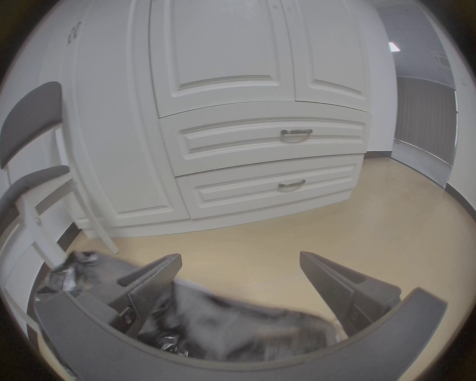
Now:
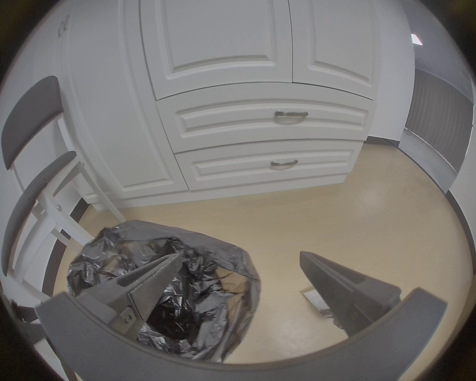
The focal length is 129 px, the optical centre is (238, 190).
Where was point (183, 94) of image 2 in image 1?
[188, 112]
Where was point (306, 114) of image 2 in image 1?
[311, 131]
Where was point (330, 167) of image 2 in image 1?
[336, 184]
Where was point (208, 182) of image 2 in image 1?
[212, 209]
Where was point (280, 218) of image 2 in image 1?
[293, 243]
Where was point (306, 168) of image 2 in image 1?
[313, 188]
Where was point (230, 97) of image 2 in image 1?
[236, 117]
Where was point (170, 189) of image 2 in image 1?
[169, 217]
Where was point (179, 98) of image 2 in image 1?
[184, 116]
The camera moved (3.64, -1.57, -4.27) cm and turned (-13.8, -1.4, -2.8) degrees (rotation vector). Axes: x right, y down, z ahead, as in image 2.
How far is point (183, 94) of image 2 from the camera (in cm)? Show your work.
Match in image 1: (188, 112)
Lens distortion: too large to triangulate
Depth ≈ 28.8 cm
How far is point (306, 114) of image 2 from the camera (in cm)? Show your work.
Match in image 1: (311, 131)
Lens distortion: too large to triangulate
Depth ≈ 33.8 cm
